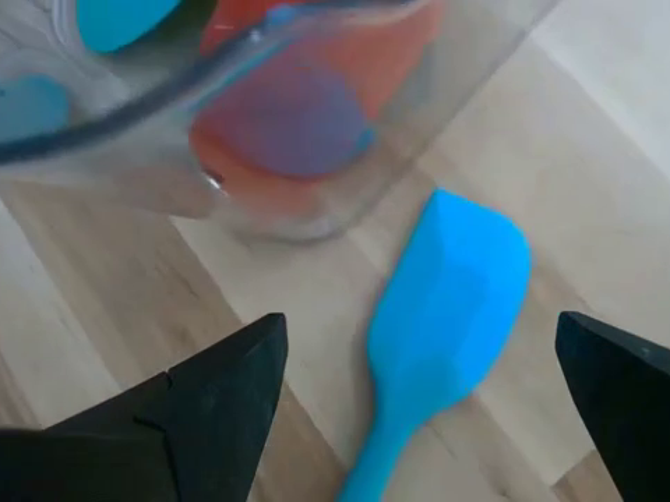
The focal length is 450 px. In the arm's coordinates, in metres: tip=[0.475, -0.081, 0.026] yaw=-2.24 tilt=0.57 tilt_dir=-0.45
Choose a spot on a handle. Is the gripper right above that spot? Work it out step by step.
Handle: pixel (388, 434)
Going straight down, the gripper lands at: (433, 330)
Error right in the image: about -0.014 m
Error up in the image: about -0.029 m
Image right, in the arm's axes = (cos(yaw), sin(yaw)) = (cos(-2.24), sin(-2.24)) = (-0.620, -0.784)
Image up, in the arm's axes = (-sin(yaw), cos(yaw)) = (0.784, -0.620)
Move = error right * image right + error up * image up = -0.014 * (-0.620, -0.784) + (-0.029) * (0.784, -0.620) = (-0.014, 0.029) m
Target = tip + move = (0.475, -0.081) + (-0.014, 0.029) = (0.461, -0.052) m
Distance to move = sqrt((-0.014)^2 + 0.029^2) = 0.032 m
Lined up (within 0.02 m)? 0.032 >= 0.02, so no
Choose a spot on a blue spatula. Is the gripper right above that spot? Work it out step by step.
Blue spatula: pixel (451, 301)
Going straight down, the gripper lands at: (433, 330)
Error right in the image: about 0.005 m
Error up in the image: about 0.009 m
Image right, in the arm's axes = (cos(yaw), sin(yaw)) = (cos(-2.24), sin(-2.24)) = (-0.620, -0.784)
Image up, in the arm's axes = (-sin(yaw), cos(yaw)) = (0.784, -0.620)
Move = error right * image right + error up * image up = 0.005 * (-0.620, -0.784) + 0.009 * (0.784, -0.620) = (0.004, -0.009) m
Target = tip + move = (0.475, -0.081) + (0.004, -0.009) = (0.479, -0.090) m
Distance to move = sqrt(0.004^2 + (-0.009)^2) = 0.010 m
Lined up (within 0.02 m)? 0.010 < 0.02, so yes
